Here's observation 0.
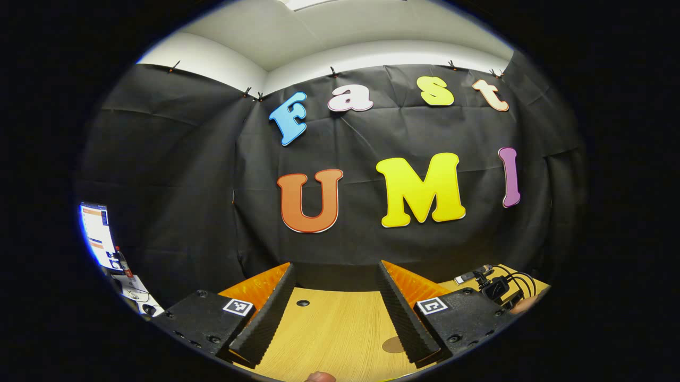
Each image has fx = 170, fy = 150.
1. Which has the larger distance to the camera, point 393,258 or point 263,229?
point 263,229
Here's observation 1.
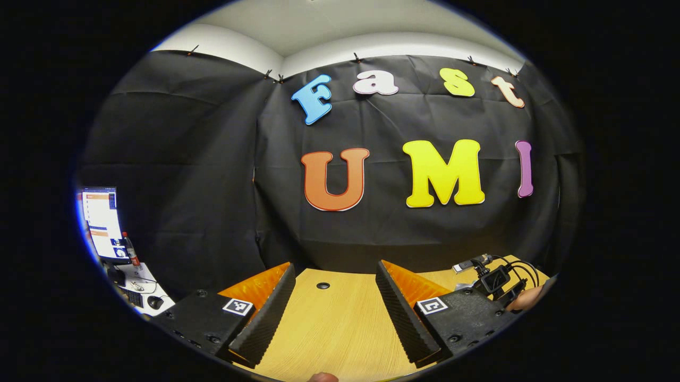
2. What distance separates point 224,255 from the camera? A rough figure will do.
approximately 55 cm
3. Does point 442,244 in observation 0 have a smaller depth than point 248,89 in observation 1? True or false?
true
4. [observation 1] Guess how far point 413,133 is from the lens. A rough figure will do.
approximately 62 cm
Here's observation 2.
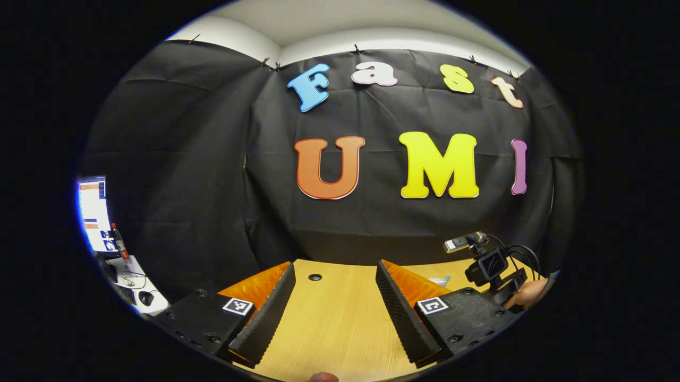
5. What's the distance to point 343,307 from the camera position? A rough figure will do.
approximately 39 cm
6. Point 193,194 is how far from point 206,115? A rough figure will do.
approximately 38 cm
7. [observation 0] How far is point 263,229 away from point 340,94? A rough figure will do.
approximately 87 cm
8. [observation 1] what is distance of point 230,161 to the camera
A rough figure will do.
approximately 63 cm
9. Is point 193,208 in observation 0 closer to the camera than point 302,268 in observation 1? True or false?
true
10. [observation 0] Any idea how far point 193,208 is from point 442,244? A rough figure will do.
approximately 103 cm
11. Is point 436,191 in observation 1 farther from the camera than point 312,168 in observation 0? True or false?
false
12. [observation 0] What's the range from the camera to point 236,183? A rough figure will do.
approximately 74 cm
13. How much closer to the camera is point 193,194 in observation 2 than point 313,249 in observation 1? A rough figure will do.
28 cm
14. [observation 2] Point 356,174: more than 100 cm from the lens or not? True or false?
false
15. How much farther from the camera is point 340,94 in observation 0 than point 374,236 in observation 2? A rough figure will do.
10 cm
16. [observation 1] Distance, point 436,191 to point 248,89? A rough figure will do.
approximately 110 cm
